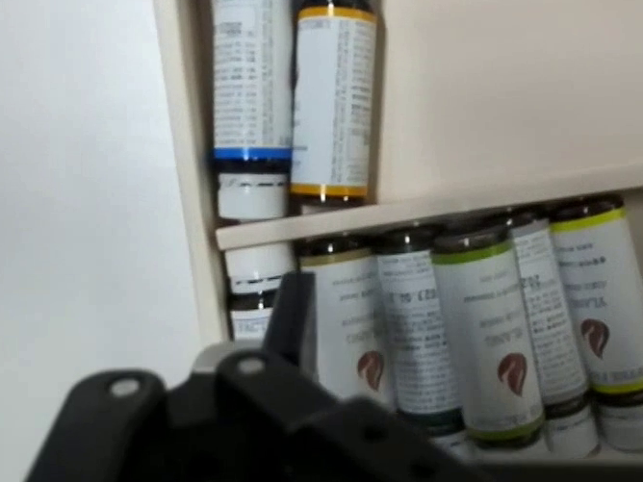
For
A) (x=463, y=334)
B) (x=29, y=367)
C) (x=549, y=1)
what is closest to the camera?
(x=463, y=334)

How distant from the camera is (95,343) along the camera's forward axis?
0.802 ft

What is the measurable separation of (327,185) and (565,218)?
73 mm

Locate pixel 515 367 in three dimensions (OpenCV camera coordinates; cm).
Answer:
(5.4, 3.6, 19.5)

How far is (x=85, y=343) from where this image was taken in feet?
0.80

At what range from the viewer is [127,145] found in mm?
238

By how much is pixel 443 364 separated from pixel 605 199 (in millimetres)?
70

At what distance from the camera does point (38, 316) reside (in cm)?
24.5

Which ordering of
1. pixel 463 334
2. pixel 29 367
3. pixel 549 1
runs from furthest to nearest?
pixel 29 367, pixel 549 1, pixel 463 334

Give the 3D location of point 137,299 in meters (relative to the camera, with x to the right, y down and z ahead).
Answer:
(-0.061, 0.019, 0.242)

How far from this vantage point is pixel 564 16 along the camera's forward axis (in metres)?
0.22

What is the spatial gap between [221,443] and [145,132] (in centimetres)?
14.6

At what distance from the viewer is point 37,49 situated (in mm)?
239

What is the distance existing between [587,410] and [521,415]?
3.1cm

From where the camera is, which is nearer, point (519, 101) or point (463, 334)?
point (463, 334)

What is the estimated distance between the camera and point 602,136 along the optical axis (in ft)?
0.74

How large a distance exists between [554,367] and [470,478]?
0.453 feet

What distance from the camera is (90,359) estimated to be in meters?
0.24

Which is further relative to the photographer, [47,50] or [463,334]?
[47,50]

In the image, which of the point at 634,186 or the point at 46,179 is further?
the point at 46,179

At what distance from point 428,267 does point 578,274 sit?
4.6 cm

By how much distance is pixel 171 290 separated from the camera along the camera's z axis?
0.790 feet

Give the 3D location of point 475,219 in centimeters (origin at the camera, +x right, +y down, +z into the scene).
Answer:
(4.7, -0.6, 21.1)
